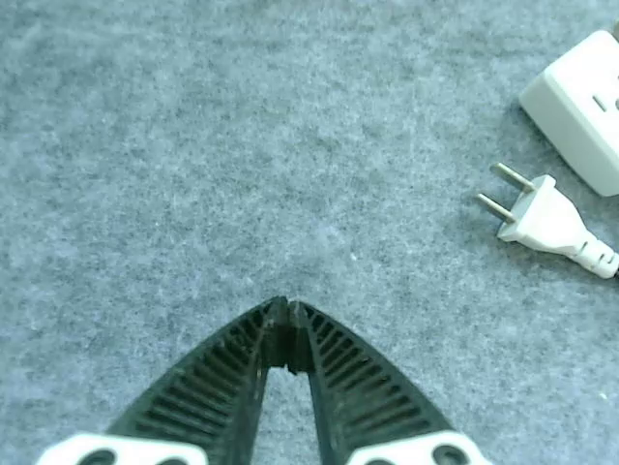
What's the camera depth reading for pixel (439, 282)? 14.8 cm
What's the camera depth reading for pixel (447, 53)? 16.3 cm
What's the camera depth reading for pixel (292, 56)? 16.1 cm
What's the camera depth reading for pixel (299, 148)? 15.4 cm
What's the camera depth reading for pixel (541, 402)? 14.2 cm
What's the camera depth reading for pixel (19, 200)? 14.8 cm
